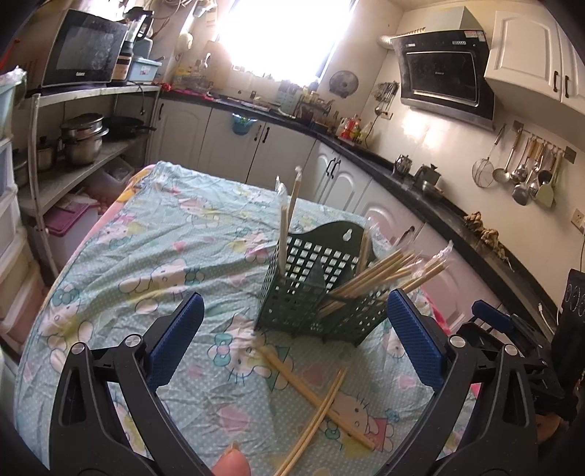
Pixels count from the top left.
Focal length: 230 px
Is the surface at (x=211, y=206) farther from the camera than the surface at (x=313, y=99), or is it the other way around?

the surface at (x=313, y=99)

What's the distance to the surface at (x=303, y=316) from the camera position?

approx. 11.0 inches

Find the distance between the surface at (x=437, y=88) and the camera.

approx. 39.9 inches

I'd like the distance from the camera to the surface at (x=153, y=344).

approx. 2.4 inches

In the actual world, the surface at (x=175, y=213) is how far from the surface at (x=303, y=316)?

approx. 13.0 inches

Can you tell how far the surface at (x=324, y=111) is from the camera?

approx. 75.1 inches

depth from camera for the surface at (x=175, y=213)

approx. 16.7 inches

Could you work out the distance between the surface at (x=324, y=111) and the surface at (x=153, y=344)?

approx. 87.7 inches

